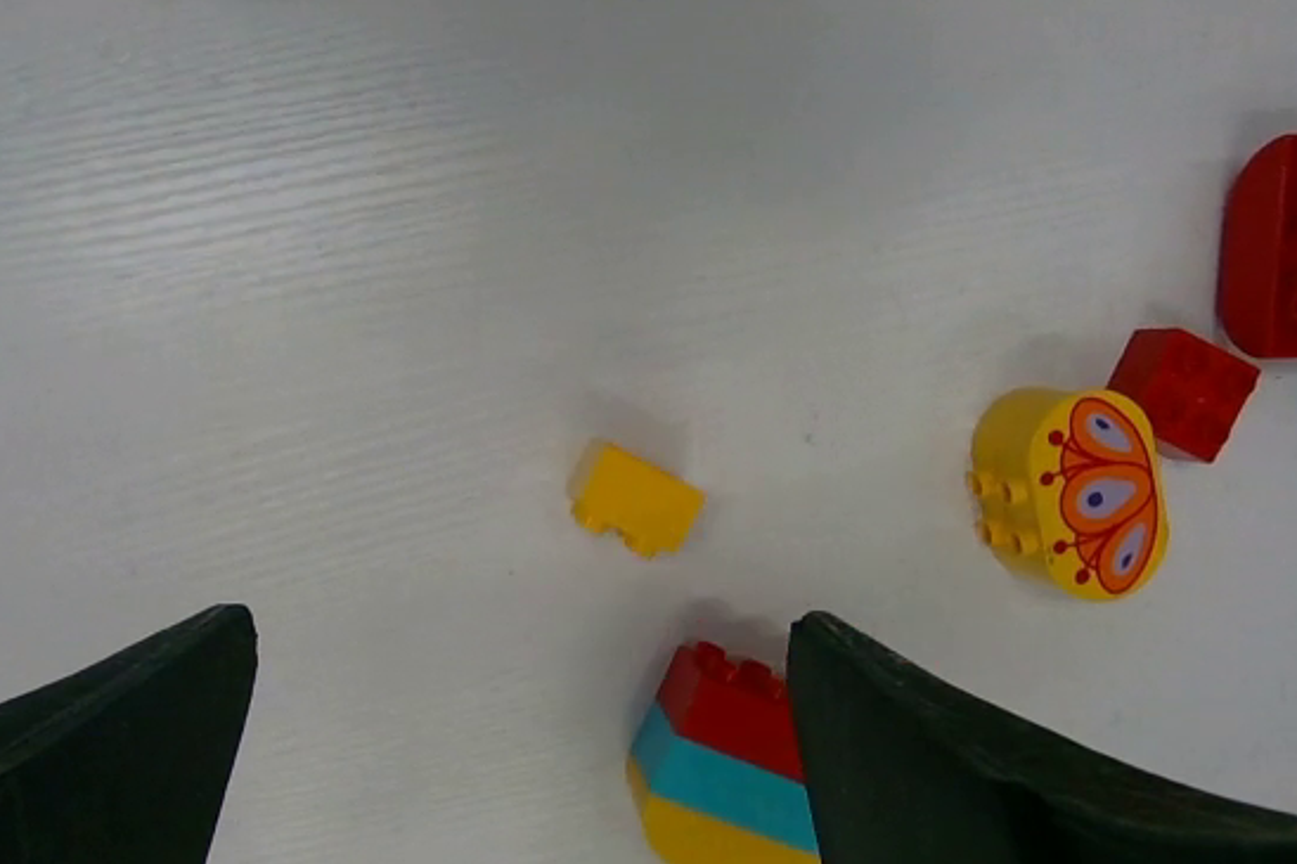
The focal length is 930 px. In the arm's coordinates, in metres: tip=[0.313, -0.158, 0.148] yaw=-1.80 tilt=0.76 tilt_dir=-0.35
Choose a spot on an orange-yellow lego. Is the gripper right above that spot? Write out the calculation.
Orange-yellow lego: pixel (1063, 479)
Where the gripper would land: (479, 524)
Offset right in the picture ≈ 0.164 m
Offset up in the picture ≈ 0.016 m
Picture right, in the arm's axes = (cos(yaw), sin(yaw)) = (cos(-1.80), sin(-1.80)) = (-0.227, -0.974)
Picture up, in the arm's axes = (-sin(yaw), cos(yaw)) = (0.974, -0.227)
Move = offset right × picture right + offset up × picture up = 0.164 × (-0.227, -0.974) + 0.016 × (0.974, -0.227) = (-0.022, -0.163) m
Goal = tip + move = (0.313, -0.158) + (-0.022, -0.163) = (0.291, -0.321) m
Distance to move = √((-0.022)² + (-0.163)²) = 0.164 m
Lined up (within 0.02 m)? 0.164 ≥ 0.02, so no
